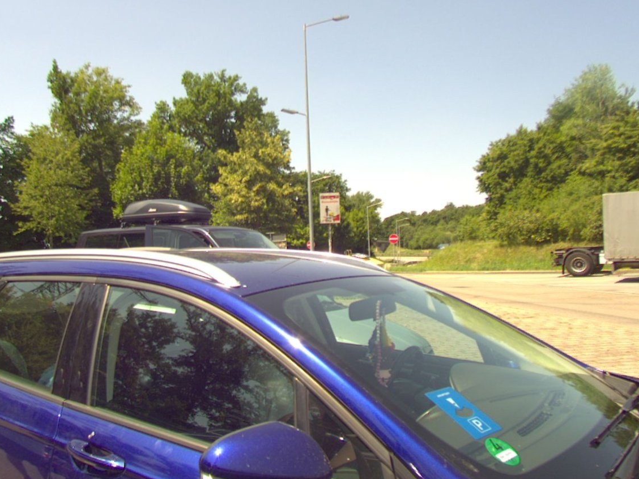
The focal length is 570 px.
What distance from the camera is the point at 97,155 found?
48.1 metres

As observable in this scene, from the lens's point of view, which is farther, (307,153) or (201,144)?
(201,144)

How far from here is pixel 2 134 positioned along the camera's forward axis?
130 ft

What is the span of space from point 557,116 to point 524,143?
21.4 ft

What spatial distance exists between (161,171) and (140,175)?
1.42 m

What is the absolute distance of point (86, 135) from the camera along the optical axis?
4497 cm

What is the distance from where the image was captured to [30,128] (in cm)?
4363

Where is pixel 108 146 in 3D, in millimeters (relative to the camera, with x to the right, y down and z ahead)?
(-19734, -8447, 50552)

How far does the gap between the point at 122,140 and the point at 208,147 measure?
79.8 feet

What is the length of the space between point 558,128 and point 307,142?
33282 millimetres

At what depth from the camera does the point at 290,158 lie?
2429cm

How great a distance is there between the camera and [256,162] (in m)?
24.2

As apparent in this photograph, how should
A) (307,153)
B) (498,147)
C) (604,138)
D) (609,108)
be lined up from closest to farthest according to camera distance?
(307,153) → (604,138) → (609,108) → (498,147)

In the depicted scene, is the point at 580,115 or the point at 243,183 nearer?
the point at 243,183

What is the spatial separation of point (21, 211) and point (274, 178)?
68.2ft

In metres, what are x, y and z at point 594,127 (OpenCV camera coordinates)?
(20.44, -8.30, 47.28)

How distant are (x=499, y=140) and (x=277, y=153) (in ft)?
116

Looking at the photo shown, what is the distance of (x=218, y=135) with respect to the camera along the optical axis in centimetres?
7059

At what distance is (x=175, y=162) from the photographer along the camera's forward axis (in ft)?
113

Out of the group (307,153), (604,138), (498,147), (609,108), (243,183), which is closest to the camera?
(243,183)

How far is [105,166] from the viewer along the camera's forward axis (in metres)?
44.8

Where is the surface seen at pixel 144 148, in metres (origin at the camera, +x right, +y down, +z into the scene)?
(-10.96, -5.55, 34.13)
